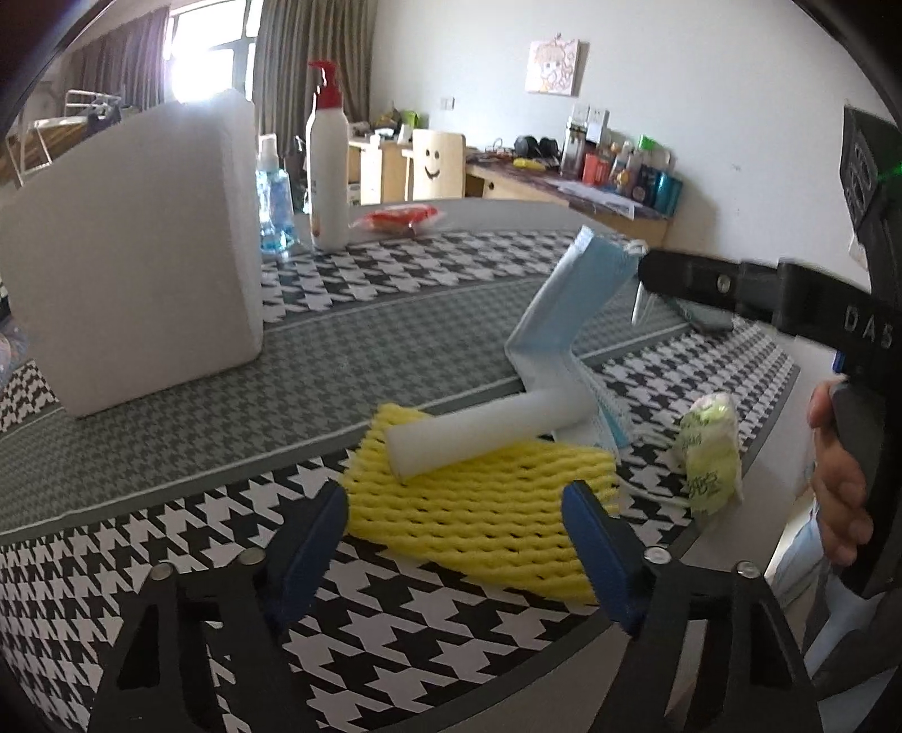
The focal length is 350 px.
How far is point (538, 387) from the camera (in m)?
0.186
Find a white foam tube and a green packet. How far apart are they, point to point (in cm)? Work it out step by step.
White foam tube: pixel (421, 446), depth ≈ 13.2 cm
Green packet: pixel (706, 446), depth ≈ 14.2 cm
Gap in the image plane ≈ 14.2 cm
Depth gap = 14.2 − 13.2 = 1.0 cm
Distance = √(gap in the image plane² + depth gap²) = √(14.2² + 1.0²) = 14.2 cm
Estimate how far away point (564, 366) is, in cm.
21.1
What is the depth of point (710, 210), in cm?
76.9
